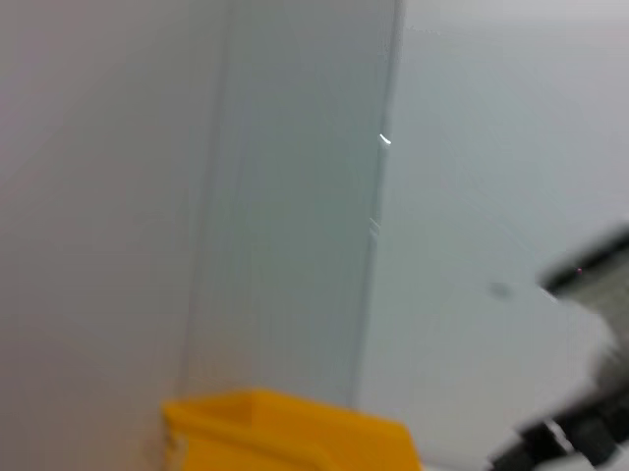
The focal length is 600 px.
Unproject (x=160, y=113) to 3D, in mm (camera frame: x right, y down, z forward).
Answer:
(-127, -108, 518)

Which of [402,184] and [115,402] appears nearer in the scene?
[115,402]

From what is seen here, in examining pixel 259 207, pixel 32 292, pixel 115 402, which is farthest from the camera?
pixel 259 207

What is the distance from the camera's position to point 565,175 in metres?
0.81

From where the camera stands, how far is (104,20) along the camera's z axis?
1.530ft

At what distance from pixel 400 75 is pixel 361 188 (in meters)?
0.22

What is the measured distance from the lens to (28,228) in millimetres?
422

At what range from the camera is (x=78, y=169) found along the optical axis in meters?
0.45

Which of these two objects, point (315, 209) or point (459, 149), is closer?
point (315, 209)

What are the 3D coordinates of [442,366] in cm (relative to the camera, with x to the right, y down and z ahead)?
(19.4, 18.4, 86.5)

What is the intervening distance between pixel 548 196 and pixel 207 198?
1.612ft

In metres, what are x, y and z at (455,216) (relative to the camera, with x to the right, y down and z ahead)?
(0.216, -0.033, 0.878)

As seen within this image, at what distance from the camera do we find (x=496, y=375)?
830 mm

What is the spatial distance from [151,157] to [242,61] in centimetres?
16.0

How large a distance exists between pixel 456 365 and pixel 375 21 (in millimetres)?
505

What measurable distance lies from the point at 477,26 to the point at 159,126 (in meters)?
0.58

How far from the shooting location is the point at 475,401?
84.0 cm

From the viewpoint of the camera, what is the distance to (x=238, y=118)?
1.993ft

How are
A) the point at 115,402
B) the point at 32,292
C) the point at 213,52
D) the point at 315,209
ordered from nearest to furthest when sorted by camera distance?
the point at 32,292 < the point at 115,402 < the point at 213,52 < the point at 315,209

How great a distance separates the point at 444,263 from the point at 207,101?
1.509 feet

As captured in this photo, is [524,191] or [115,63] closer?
[115,63]

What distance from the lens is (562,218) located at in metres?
0.81

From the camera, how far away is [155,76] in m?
0.51
